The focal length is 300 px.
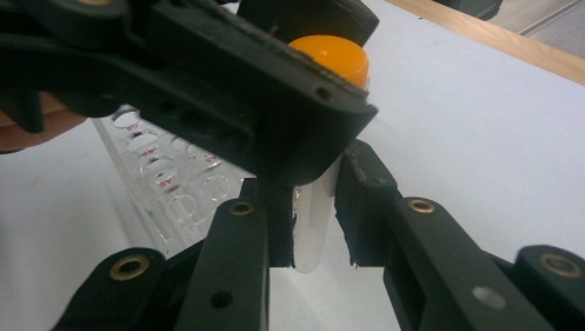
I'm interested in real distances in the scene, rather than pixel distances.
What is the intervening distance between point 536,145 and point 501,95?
0.215 ft

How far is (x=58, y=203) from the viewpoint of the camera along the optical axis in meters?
0.219

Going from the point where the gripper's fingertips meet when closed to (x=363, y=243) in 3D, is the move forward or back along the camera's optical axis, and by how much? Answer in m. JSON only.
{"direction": "back", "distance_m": 0.031}

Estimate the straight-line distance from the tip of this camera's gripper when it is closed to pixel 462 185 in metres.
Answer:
0.164

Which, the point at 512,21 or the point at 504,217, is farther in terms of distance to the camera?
the point at 512,21

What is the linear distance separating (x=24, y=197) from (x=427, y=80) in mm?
367

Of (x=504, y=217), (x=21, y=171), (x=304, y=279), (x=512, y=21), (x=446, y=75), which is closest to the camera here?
(x=304, y=279)

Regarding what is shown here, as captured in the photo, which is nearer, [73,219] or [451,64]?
[73,219]

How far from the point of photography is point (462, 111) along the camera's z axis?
27.7 cm

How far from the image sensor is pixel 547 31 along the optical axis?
1.719 meters

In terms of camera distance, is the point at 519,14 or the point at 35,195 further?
the point at 519,14

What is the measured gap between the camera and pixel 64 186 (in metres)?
0.228

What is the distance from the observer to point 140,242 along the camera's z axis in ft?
0.654

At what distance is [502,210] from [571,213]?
0.047 metres

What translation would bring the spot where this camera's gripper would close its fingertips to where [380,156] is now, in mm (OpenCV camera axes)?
(63, -16, 130)

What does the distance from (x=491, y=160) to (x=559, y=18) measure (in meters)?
2.330

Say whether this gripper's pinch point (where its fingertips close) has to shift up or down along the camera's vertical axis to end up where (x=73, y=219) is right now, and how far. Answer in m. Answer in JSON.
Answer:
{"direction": "down", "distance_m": 0.030}

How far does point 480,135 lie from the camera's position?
257mm

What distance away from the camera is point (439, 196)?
0.719 ft

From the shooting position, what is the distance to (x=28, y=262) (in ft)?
0.627

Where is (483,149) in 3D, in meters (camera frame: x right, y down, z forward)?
(0.159, -0.014, 0.247)

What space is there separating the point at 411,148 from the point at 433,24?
23.0 centimetres

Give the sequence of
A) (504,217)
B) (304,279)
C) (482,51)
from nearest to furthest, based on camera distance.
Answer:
(304,279) < (504,217) < (482,51)

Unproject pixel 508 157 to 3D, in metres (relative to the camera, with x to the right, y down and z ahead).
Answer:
(0.176, -0.007, 0.241)

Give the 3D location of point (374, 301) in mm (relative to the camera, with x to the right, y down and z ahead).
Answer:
(49, 79, 174)

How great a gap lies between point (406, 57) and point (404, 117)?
103mm

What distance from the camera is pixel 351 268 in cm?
18.7
